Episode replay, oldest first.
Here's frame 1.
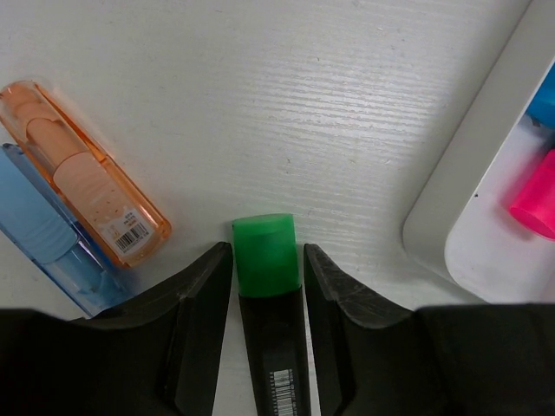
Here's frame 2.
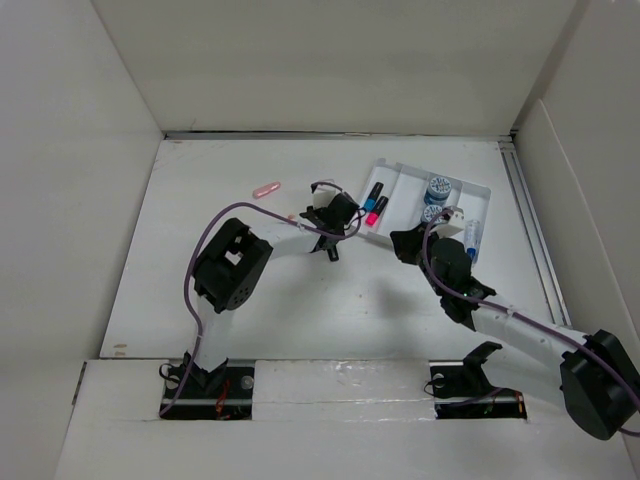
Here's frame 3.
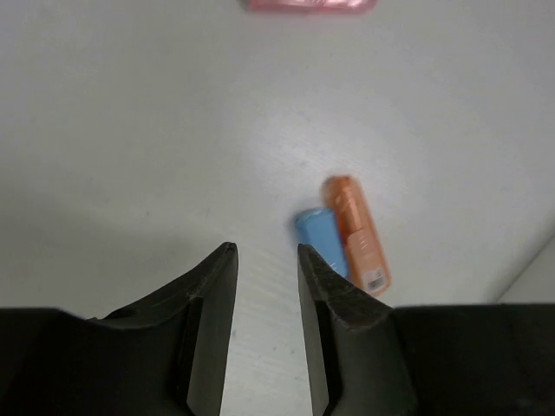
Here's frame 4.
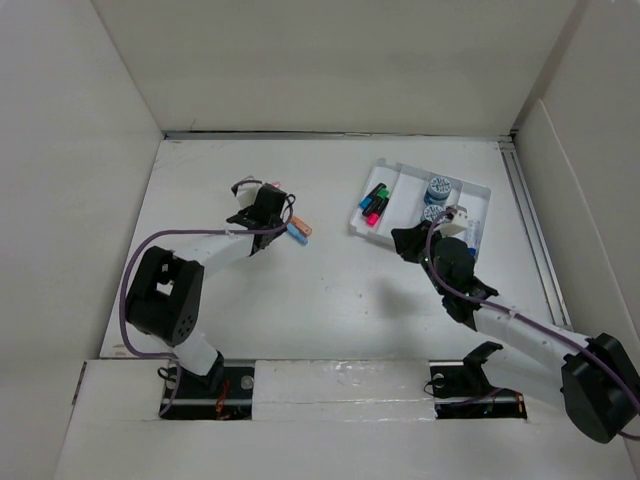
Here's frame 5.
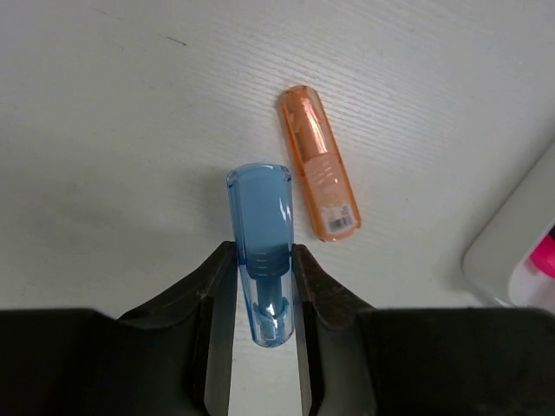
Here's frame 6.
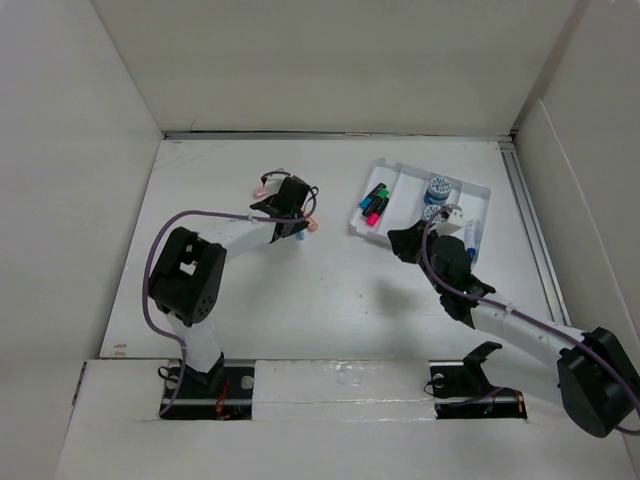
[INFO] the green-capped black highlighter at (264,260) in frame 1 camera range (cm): 14
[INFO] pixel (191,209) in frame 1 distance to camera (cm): 15
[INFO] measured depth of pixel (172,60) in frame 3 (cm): 19
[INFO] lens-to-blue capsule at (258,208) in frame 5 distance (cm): 14
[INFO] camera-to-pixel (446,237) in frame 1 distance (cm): 12
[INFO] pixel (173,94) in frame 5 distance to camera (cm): 16
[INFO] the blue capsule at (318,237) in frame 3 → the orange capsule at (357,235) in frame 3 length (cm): 3
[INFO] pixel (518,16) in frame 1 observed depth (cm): 15
